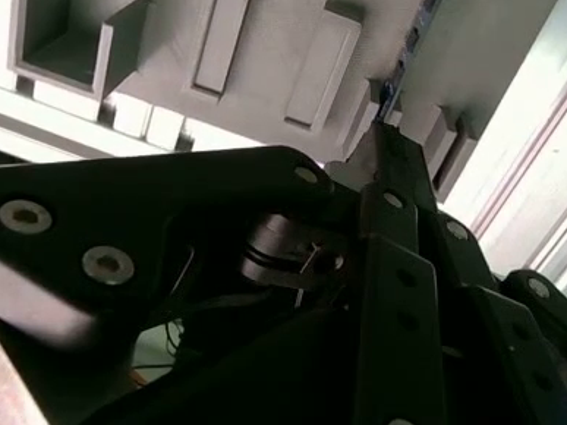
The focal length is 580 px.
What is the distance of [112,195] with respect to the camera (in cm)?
8.9

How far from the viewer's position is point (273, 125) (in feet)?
0.908

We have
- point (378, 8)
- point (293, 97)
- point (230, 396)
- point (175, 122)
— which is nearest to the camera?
point (230, 396)

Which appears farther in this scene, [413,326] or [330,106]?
[330,106]

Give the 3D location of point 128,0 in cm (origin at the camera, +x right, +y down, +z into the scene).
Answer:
(-6.6, -9.1, 25.4)

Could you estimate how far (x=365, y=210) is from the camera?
111 mm

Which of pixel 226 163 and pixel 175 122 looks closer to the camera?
pixel 226 163

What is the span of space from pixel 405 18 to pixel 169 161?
0.172 metres

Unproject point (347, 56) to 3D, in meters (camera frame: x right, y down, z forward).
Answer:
(0.027, -0.066, 0.242)

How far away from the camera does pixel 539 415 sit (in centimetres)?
7.3

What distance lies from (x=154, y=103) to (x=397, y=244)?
0.203 m

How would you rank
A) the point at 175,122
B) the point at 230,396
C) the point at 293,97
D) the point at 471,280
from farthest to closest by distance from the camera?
the point at 175,122
the point at 293,97
the point at 471,280
the point at 230,396

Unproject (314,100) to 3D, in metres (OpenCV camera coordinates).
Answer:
(0.014, -0.050, 0.258)

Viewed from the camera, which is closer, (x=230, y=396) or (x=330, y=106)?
(x=230, y=396)

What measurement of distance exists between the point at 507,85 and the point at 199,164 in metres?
0.193

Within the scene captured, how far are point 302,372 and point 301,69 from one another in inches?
7.74

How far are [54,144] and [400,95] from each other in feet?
0.579

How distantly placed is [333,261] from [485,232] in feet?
0.699

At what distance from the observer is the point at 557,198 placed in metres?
0.283

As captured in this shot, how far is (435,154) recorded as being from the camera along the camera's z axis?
25.1 centimetres

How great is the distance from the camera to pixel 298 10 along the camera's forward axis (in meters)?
0.245

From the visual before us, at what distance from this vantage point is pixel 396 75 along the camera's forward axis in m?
0.244

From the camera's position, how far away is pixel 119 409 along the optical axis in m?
0.066
